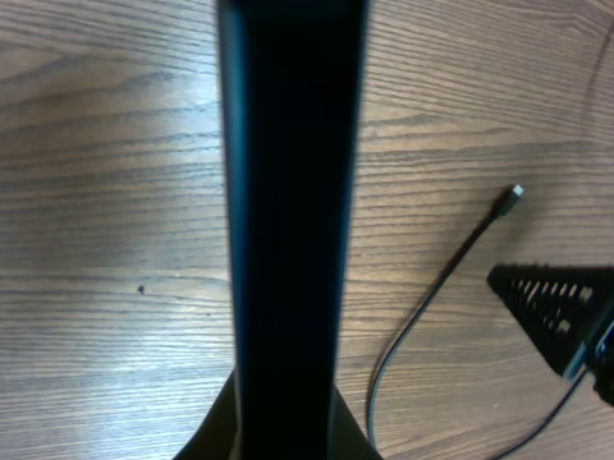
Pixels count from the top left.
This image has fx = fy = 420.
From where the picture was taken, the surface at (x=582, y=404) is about 46.9 cm away.
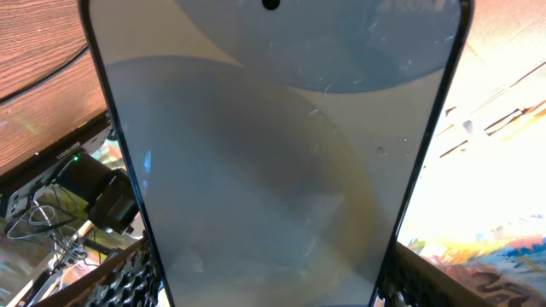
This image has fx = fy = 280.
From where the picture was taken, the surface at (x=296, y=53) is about 6.1 cm away.
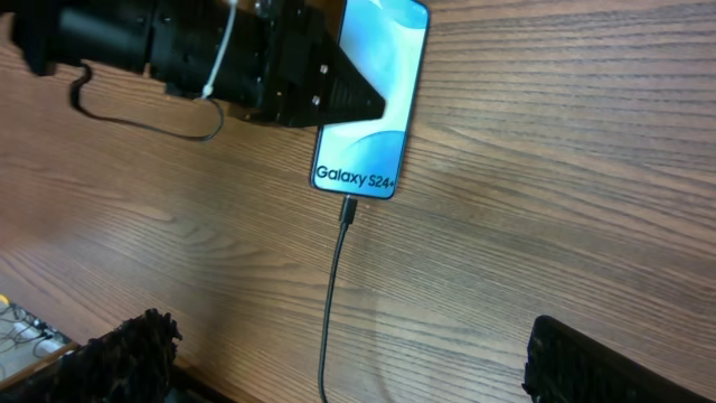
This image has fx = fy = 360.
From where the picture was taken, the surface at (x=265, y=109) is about 20.2 cm away.
